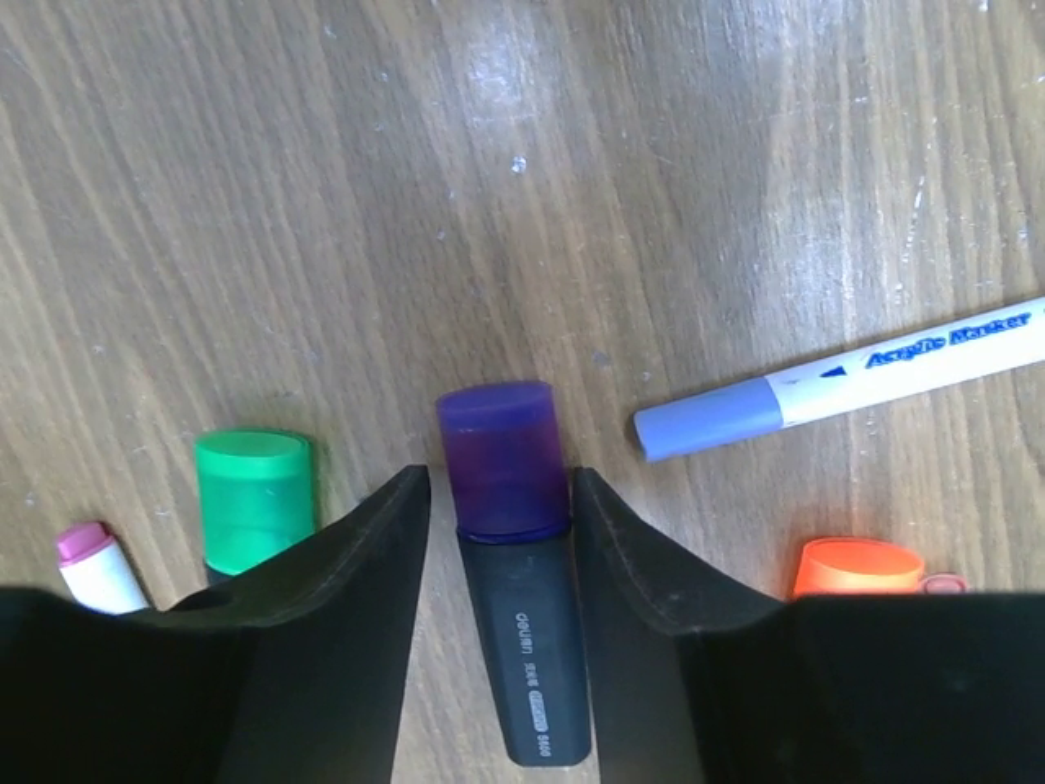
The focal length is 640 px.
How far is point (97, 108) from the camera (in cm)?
13.6
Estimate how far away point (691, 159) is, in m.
0.131
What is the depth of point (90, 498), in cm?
16.7
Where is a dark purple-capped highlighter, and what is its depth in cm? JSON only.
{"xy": [502, 448], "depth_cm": 13.4}
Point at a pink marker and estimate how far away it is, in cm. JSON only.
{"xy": [95, 570], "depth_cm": 16.3}
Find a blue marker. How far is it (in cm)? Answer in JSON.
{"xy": [996, 342], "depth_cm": 13.0}
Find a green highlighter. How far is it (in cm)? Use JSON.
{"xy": [252, 472], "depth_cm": 14.3}
